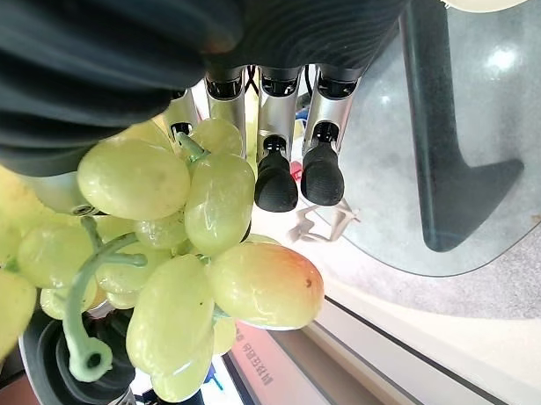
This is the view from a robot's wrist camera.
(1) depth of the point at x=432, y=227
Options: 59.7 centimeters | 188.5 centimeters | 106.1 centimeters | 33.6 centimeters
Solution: 59.7 centimeters
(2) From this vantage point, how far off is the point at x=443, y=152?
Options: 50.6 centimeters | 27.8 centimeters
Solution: 50.6 centimeters
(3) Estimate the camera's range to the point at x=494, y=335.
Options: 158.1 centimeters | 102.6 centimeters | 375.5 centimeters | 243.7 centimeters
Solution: 102.6 centimeters
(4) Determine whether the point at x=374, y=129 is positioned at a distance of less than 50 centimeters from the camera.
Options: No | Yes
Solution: No
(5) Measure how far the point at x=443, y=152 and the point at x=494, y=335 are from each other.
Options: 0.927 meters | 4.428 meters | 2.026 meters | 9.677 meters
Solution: 0.927 meters
